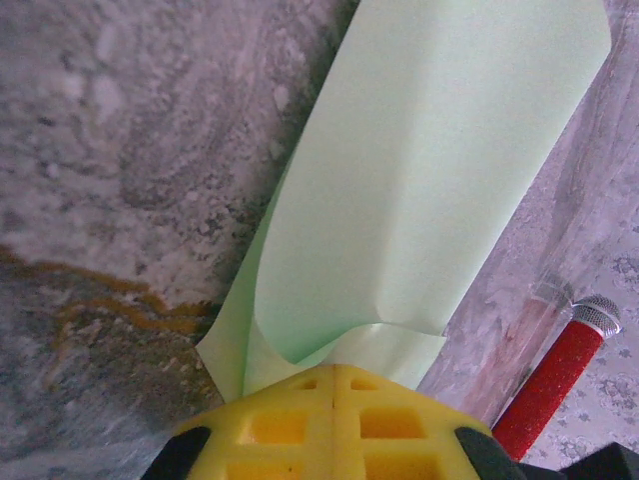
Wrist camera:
I want to know how far pixel (361, 265) is from the camera. A rough figure will do. Write numbers in words. Eight centimetres
how far away is pixel (318, 269) from the camera in this shot
A rough figure will do. Write numbers in words. Seven centimetres
Of pixel (310, 339) and pixel (227, 145), which is a longer way from the camera? Pixel (310, 339)
